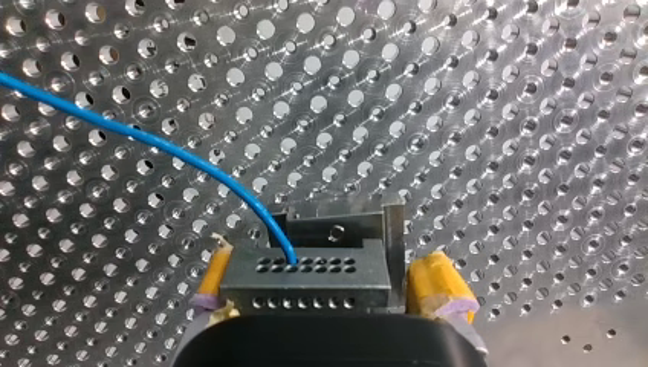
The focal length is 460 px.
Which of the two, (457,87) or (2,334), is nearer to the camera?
(457,87)

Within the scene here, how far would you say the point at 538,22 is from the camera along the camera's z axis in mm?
225

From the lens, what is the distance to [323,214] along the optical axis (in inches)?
4.97

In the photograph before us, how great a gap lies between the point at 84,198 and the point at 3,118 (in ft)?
0.185

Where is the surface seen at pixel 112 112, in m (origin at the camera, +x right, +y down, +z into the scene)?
(-0.111, -0.044, 0.240)

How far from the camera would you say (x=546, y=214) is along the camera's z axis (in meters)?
0.265

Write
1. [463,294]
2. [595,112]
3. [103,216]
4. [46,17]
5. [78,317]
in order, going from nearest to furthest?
[463,294], [46,17], [595,112], [103,216], [78,317]

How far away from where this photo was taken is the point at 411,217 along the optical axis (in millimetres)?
265

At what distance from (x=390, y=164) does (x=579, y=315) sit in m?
0.161

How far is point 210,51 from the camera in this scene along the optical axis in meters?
0.229

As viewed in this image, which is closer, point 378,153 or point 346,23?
point 346,23

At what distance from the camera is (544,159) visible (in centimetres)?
25.3

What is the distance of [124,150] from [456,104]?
0.178 m

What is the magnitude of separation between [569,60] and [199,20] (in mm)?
185

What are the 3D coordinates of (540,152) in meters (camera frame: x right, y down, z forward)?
(0.116, -0.024, 0.251)

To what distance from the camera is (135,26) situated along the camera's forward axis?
8.83 inches

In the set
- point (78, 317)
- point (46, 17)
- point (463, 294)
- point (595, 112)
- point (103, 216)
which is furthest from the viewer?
point (78, 317)

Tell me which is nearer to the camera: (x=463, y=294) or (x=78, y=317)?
(x=463, y=294)

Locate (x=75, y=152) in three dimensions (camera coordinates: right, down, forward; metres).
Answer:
(-0.134, -0.024, 0.248)

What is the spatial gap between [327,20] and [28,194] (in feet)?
0.623

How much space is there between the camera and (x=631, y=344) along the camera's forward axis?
303 mm

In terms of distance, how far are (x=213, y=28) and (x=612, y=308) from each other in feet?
0.945

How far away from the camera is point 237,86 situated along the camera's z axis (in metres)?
0.236
